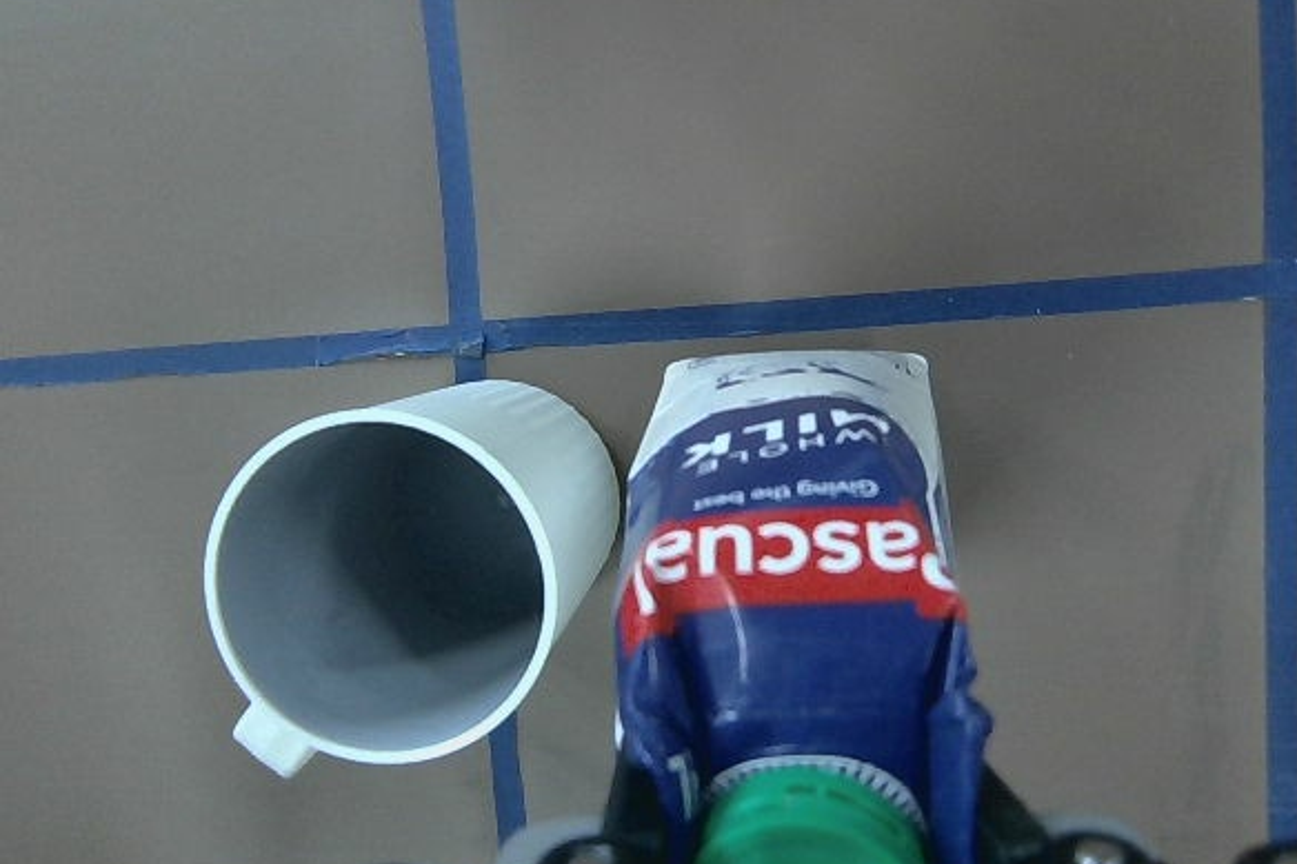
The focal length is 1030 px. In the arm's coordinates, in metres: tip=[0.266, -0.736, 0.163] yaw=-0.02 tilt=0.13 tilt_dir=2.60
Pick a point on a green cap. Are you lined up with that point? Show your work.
Green cap: at (807, 860)
Where the gripper would land: (791, 767)
Offset right in the image: about 0.004 m
Offset up in the image: about 0.006 m (as if seen from straight overhead; perspective puts the point's pixel below the landing spot)
Image right, in the arm's axes = (cos(yaw), sin(yaw)) = (cos(-0.02), sin(-0.02)) = (1.000, -0.020)
Image up, in the arm's axes = (-sin(yaw), cos(yaw)) = (0.020, 1.000)
Move = offset right * image right + offset up * image up = 0.004 * (1.000, -0.020) + 0.006 * (0.020, 1.000) = (0.004, 0.006) m
Goal = tip + move = (0.266, -0.736) + (0.004, 0.006) = (0.270, -0.730) m
Length of the move = sqrt(0.004^2 + 0.006^2) = 0.007 m
Lined up (within 0.02 m)? 0.007 < 0.02, so yes
